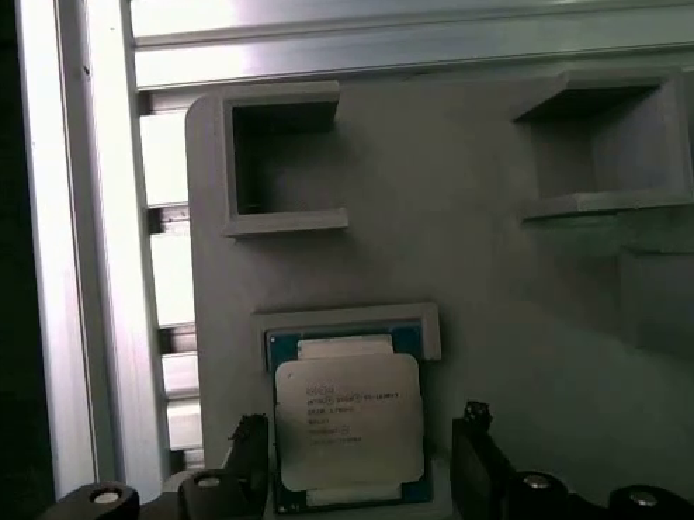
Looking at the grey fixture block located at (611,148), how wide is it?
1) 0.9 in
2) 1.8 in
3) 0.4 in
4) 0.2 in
2)
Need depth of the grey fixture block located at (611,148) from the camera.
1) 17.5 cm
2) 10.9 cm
1)
